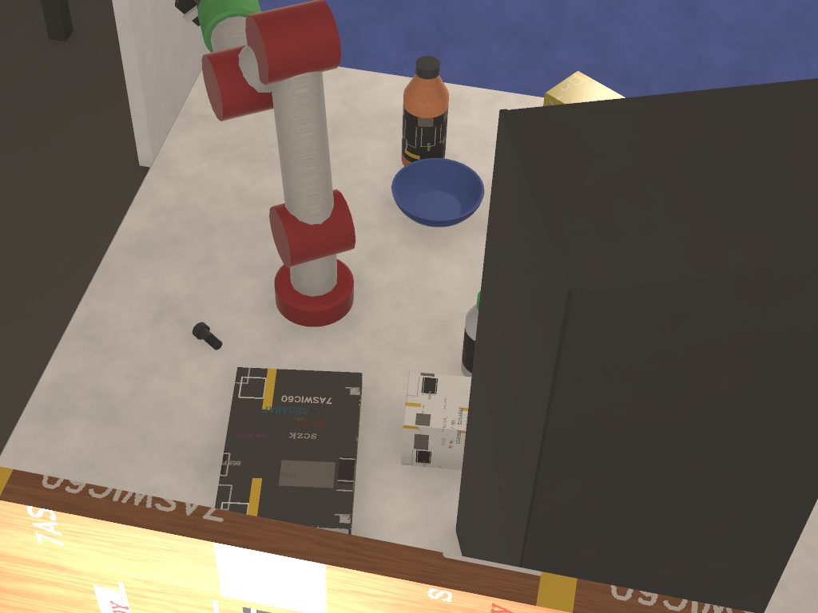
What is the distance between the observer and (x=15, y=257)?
2.706 meters

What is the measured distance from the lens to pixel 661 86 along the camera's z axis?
1.964 metres

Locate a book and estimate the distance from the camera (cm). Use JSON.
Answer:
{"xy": [292, 447], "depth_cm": 132.9}

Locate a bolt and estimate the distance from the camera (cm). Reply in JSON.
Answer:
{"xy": [206, 335], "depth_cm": 143.8}

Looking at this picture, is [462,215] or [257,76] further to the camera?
[462,215]

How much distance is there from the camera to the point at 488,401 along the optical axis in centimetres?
105.3

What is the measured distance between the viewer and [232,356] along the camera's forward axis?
4.715 feet

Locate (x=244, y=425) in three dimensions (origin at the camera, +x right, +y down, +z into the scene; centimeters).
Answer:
(-17.4, 12.5, 134.6)

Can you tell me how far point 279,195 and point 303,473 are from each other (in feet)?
1.455

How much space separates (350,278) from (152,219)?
28.0 centimetres

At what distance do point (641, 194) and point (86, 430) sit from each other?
749 mm

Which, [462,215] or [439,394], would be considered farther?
[462,215]

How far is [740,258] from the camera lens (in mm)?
802

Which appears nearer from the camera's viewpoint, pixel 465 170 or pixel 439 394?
pixel 439 394

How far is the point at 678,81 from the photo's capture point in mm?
1951

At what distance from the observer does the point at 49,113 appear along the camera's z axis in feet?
9.934

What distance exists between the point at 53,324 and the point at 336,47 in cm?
150.4

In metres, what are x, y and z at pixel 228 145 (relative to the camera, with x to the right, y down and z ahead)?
(-0.238, -0.211, 1.681)

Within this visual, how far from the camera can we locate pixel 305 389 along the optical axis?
1.381 metres
